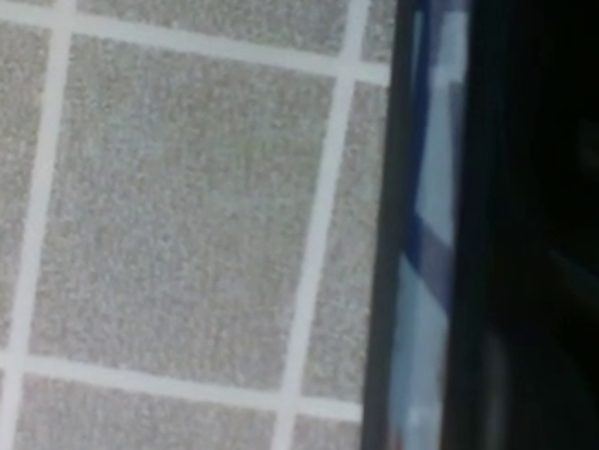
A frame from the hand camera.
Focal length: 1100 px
camera-to-point at (135, 327) distance (centimeters):
15.5
the point at (10, 72) to the point at (311, 67) straight line (centimeters):
4.1
measured distance the point at (101, 149) to the point at (50, 436) (centimeters):
4.2
